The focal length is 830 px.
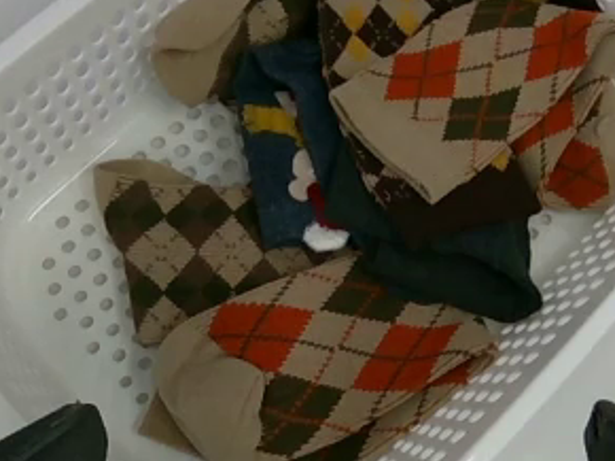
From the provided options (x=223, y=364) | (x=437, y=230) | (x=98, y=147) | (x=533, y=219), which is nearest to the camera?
(x=223, y=364)

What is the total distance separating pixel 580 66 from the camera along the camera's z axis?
40.3cm

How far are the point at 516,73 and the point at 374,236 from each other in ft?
0.372

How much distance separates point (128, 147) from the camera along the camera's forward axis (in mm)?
403

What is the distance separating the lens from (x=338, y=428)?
35.3 centimetres

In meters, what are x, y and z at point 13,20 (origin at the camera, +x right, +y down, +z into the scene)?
(-0.144, -0.102, 0.422)

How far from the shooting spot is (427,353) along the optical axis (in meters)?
0.370

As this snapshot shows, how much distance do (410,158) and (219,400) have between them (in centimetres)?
13.6

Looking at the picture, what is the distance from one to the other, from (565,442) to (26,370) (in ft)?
0.830

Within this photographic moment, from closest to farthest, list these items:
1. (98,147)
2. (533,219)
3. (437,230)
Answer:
(437,230)
(98,147)
(533,219)

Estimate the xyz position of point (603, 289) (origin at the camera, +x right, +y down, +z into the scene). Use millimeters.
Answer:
(123, 25, 339)

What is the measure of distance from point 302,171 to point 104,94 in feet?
0.309

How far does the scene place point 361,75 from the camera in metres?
0.400

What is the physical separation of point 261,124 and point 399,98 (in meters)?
0.067

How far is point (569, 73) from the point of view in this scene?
40.4 cm

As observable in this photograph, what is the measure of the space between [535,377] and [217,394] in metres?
0.128

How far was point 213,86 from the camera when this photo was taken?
15.26 inches

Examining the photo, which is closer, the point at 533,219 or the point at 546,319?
the point at 546,319

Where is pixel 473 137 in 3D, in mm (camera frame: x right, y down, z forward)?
(77, -43, 388)

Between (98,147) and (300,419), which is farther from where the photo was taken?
(98,147)

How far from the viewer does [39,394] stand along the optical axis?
0.330 meters

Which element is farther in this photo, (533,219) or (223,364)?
(533,219)

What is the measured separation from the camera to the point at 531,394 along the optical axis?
31.2cm
